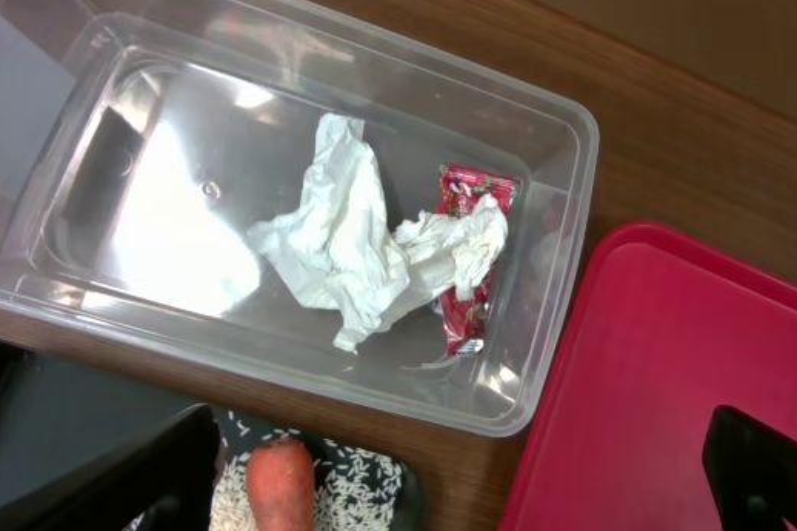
To be in line with the red wrapper seen at 468,183, the fingertips should slide 0.1 cm right.
The arm's lateral step to align the jaws with the white tissue seen at 362,271 is 6.3 cm left.
